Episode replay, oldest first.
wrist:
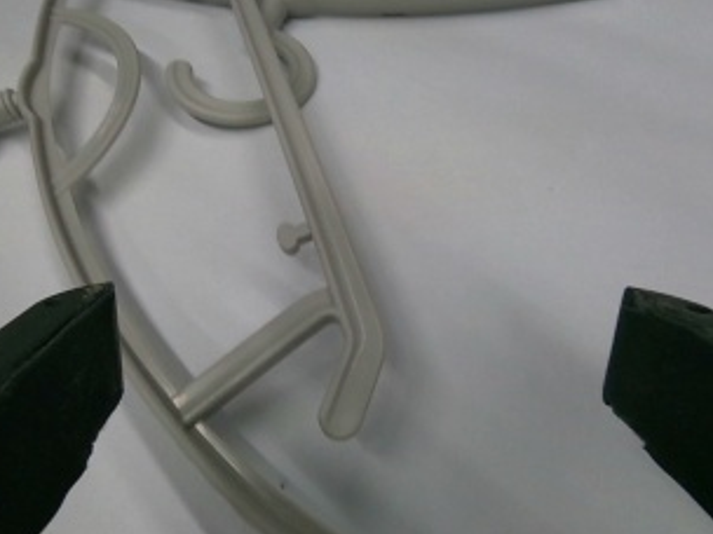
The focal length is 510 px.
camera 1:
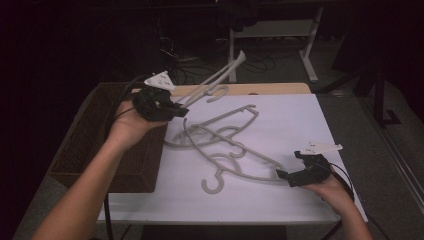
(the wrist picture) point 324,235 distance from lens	172 millimeters.
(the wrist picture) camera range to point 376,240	176 millimeters.
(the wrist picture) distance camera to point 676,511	129 millimeters.
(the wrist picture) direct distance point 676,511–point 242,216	150 millimeters.
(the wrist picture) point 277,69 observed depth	216 millimeters.
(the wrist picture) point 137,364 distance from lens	147 millimeters.
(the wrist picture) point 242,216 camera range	182 millimeters.
